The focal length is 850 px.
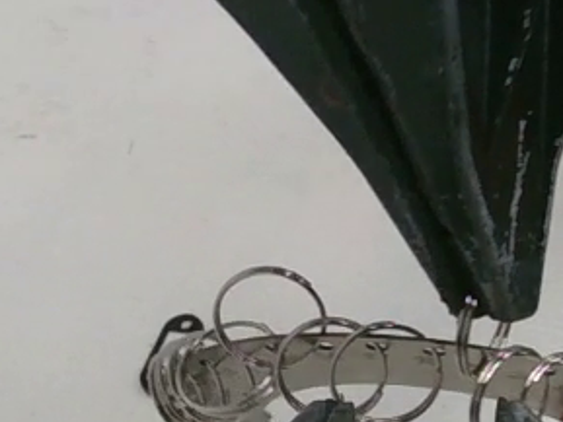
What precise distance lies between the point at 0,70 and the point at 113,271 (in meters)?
0.196

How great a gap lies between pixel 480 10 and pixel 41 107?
1.567 ft

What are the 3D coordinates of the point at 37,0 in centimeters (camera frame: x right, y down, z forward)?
(-16.3, -14.2, 64.0)

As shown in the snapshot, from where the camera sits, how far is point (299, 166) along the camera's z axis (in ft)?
1.642

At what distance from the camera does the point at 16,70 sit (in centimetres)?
59.4

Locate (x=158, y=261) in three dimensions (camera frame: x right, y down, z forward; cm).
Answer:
(-6.3, 2.8, 47.0)

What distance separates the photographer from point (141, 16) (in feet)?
2.010

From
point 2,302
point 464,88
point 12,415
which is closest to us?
point 464,88

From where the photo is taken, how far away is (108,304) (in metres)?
0.457

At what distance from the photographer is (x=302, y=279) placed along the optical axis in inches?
17.46

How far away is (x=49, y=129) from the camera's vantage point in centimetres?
55.2

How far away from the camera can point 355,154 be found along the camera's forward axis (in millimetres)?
132

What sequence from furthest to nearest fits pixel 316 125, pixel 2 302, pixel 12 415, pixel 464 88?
pixel 316 125
pixel 2 302
pixel 12 415
pixel 464 88

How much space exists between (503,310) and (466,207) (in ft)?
0.081

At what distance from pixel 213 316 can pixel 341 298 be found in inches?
2.59

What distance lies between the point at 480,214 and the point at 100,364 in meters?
0.334

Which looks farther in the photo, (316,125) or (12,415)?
(316,125)

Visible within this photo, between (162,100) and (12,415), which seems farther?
(162,100)

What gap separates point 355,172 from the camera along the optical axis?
1.610 ft

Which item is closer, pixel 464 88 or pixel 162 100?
pixel 464 88

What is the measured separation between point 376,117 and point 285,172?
374mm

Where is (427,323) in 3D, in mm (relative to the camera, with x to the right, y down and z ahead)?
(73, 56, 417)

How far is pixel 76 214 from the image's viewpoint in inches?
19.80
